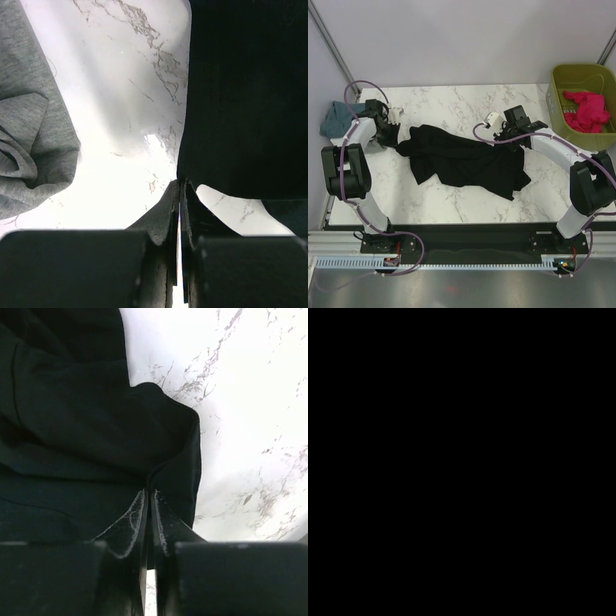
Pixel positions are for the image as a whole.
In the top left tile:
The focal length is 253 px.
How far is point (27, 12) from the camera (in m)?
0.143
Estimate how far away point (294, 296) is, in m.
0.029
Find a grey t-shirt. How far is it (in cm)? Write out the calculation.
Position in the image: (19, 122)
Endpoints: (26, 17), (26, 210)
Size in pixels = 210 − 17 = 193 px
True size ≈ 11.5 cm
Depth = focal length × true size / size in pixels = 253 × 11.5 / 193 = 15.1 cm
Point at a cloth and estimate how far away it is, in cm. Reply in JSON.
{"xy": [281, 96], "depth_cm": 18.0}
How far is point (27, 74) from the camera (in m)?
0.152
